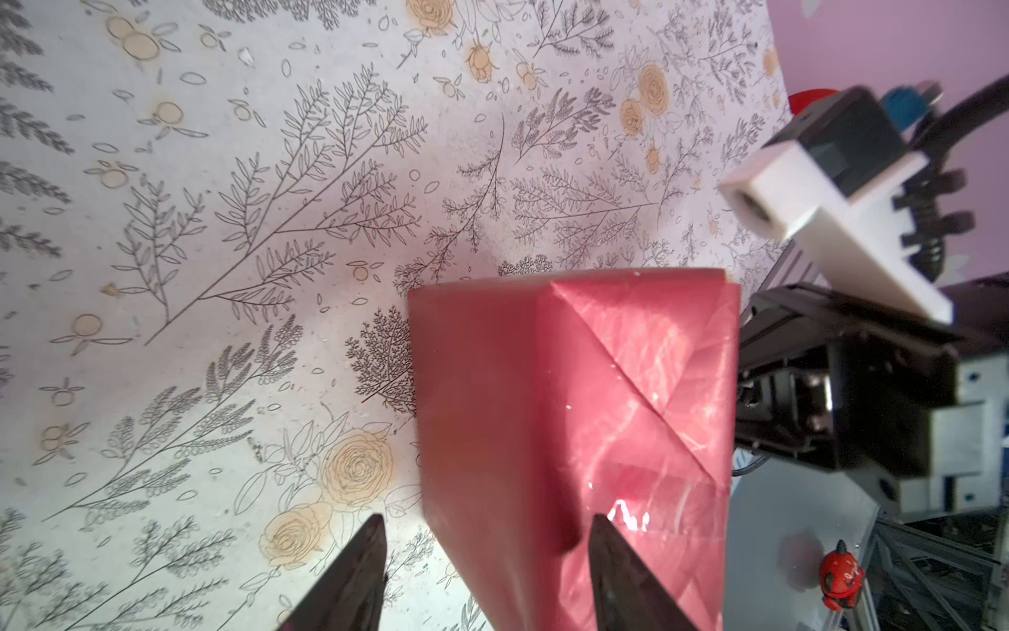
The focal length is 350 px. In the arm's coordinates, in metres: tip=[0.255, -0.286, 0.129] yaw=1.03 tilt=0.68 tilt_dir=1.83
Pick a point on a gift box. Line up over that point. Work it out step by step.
Gift box: pixel (576, 373)
Going straight down, the gripper lands at: (380, 428)
Error right in the picture ≈ 0.022 m
Error up in the picture ≈ 0.040 m
Picture right, in the arm's axes = (cos(yaw), sin(yaw)) = (cos(1.03), sin(1.03)) = (0.515, 0.857)
Picture up, in the arm's axes = (-sin(yaw), cos(yaw)) = (-0.857, 0.515)
Move = error right · picture right + error up · picture up = 0.022 · (0.515, 0.857) + 0.040 · (-0.857, 0.515) = (-0.023, 0.039) m
Target = tip + move = (0.255, -0.286) + (-0.023, 0.039) = (0.232, -0.247) m
Length of the move = √((-0.023)² + 0.039²) = 0.045 m
Lined up before the move (within 0.02 m)? 0.045 ≥ 0.02, so no
